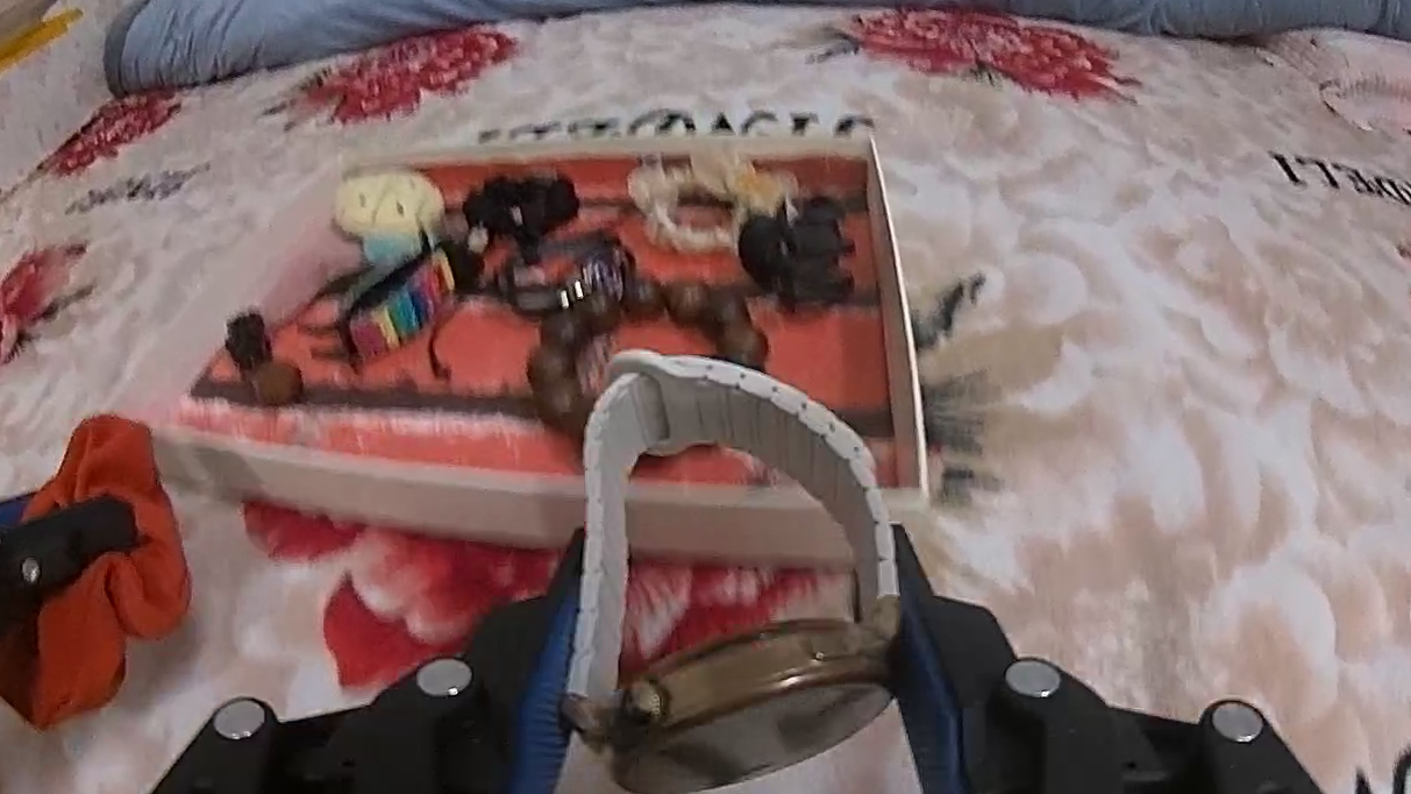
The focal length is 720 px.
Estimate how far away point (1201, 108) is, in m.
0.48
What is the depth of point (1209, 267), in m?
0.31
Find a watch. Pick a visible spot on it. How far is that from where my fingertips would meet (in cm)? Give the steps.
Where the fingertips would meet: pixel (741, 552), depth ≈ 12.9 cm
Watch: pixel (722, 711), depth ≈ 7.8 cm
Forward = object depth - fingertip depth = 7.8 - 12.9 = -5.1 cm
Right of the fingertips ≈ -0.3 cm
Down from the fingertips ≈ 0.6 cm
Distance = √(forward² + right² + down²) = √((-5.1)² + (-0.3)² + 0.6²) = 5.1 cm
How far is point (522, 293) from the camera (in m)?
0.32
